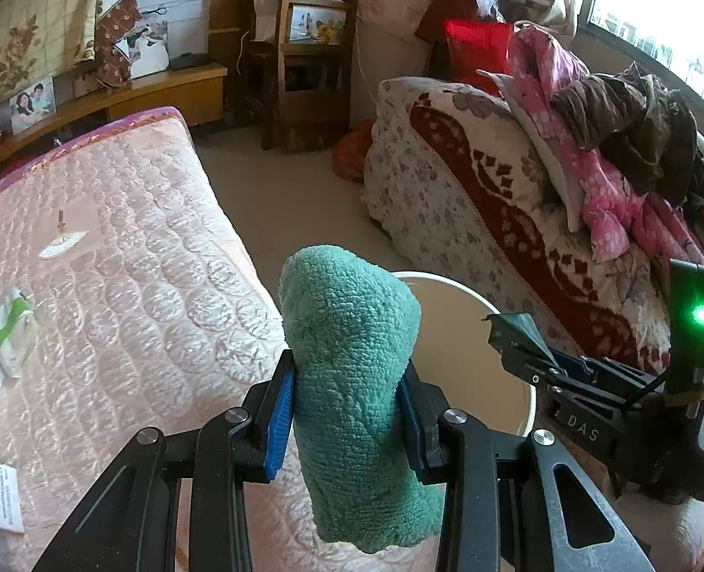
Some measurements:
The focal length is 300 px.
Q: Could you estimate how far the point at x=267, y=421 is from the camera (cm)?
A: 7.4 cm or so.
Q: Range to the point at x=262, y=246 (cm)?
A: I'd say 88.2 cm.
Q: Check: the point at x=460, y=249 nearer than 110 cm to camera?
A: Yes
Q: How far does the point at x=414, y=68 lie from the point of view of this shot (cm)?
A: 119.3 cm.
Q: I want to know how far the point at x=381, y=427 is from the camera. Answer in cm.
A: About 8.9 cm from the camera.
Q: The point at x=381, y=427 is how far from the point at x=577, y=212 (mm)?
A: Somewhere around 559 mm.
